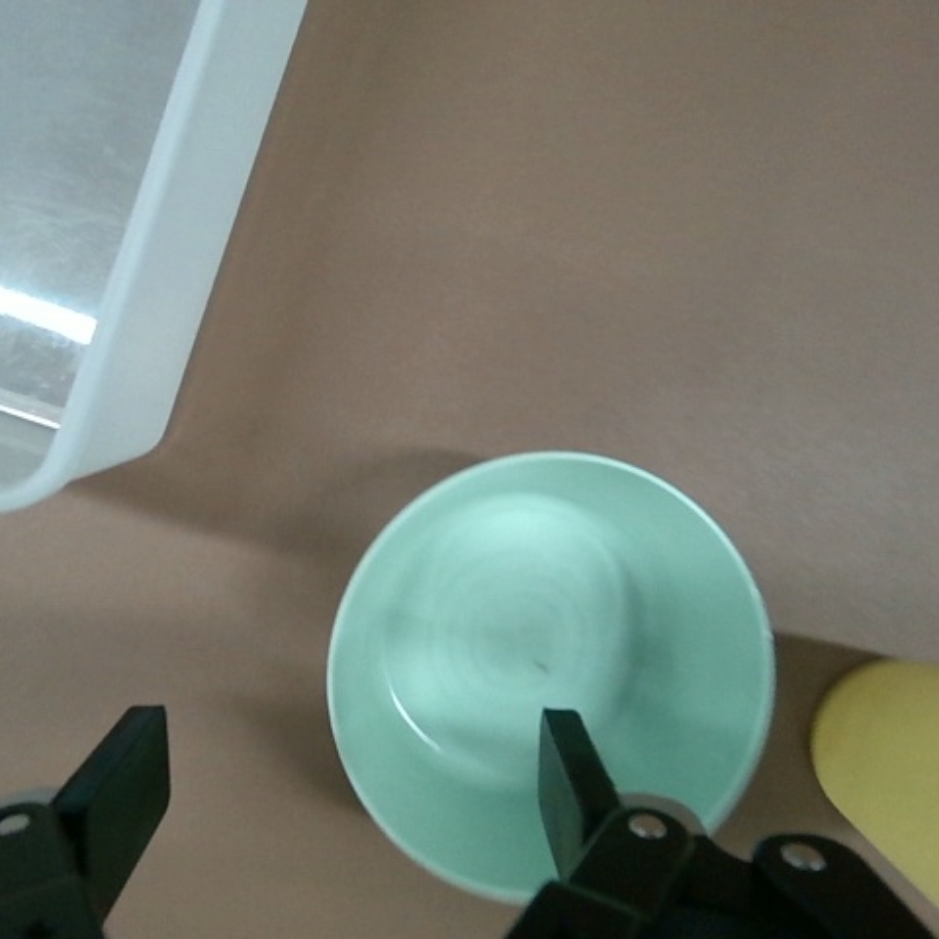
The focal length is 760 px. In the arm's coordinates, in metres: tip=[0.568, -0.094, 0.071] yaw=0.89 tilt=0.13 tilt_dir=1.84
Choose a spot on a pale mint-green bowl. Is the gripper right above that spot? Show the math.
Pale mint-green bowl: at (546, 578)
Spot straight below the gripper: (350, 707)
Gap right in the image ≈ 0.064 m
Gap up in the image ≈ 0.030 m
Image right, in the arm's axes = (cos(yaw), sin(yaw)) = (cos(0.89), sin(0.89)) = (0.629, 0.777)
Image up, in the arm's axes = (-sin(yaw), cos(yaw)) = (-0.777, 0.629)
Move = gap right * image right + gap up * image up = 0.064 * (0.629, 0.777) + 0.030 * (-0.777, 0.629) = (0.017, 0.069) m
Target = tip + move = (0.568, -0.094) + (0.017, 0.069) = (0.585, -0.025) m
Distance to move = sqrt(0.017^2 + 0.069^2) = 0.071 m
Lined up (within 0.02 m)? 0.071 >= 0.02, so no
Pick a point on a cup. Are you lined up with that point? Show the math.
Cup: at (916, 742)
Spot straight below the gripper: (350, 707)
Gap right in the image ≈ 0.157 m
Gap up in the image ≈ -0.014 m
Image right, in the arm's axes = (cos(yaw), sin(yaw)) = (cos(0.89), sin(0.89)) = (0.629, 0.777)
Image up, in the arm's axes = (-sin(yaw), cos(yaw)) = (-0.777, 0.629)
Move = gap right * image right + gap up * image up = 0.157 * (0.629, 0.777) + (-0.014) * (-0.777, 0.629) = (0.110, 0.113) m
Target = tip + move = (0.568, -0.094) + (0.110, 0.113) = (0.678, 0.019) m
Distance to move = sqrt(0.110^2 + 0.113^2) = 0.158 m
Lined up (within 0.02 m)? 0.158 >= 0.02, so no
